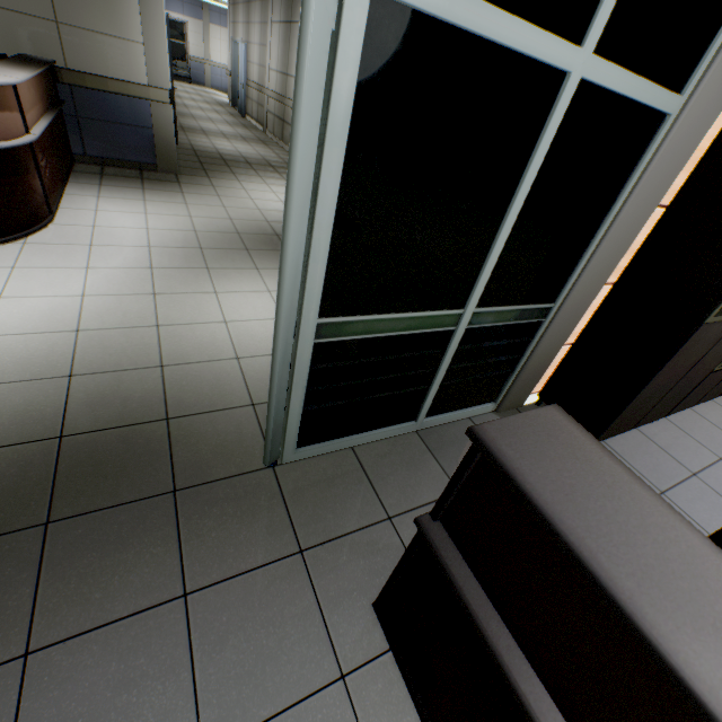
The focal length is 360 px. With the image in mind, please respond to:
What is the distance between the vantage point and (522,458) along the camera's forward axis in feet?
2.70

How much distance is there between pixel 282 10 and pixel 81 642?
1241 centimetres

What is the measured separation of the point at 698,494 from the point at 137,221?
5911 mm

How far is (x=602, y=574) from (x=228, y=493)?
1.69m

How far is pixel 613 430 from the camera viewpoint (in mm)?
2666

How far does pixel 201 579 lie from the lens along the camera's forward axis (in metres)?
1.54

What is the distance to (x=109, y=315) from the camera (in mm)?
2785

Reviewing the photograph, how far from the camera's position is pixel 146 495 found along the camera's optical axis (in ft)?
5.81

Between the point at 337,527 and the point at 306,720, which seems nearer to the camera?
the point at 306,720

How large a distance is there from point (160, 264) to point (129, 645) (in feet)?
10.5

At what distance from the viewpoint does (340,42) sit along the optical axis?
974 mm

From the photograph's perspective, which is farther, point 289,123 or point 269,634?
point 289,123

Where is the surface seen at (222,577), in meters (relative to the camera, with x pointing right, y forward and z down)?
(-0.60, 1.57, 0.94)

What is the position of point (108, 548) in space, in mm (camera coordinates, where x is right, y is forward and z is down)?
(-1090, 1561, 812)

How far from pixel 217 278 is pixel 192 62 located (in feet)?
71.7

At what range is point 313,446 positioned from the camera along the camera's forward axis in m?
2.12

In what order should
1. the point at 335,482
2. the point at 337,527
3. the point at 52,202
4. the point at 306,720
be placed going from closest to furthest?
the point at 306,720 → the point at 337,527 → the point at 335,482 → the point at 52,202

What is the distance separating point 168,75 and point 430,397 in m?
6.14

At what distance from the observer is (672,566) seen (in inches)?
26.9

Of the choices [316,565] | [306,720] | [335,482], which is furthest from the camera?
[335,482]

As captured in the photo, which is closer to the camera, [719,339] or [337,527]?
[337,527]

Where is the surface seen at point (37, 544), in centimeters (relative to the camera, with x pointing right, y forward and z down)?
(-136, 152, 77)

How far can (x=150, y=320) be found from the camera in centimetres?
284
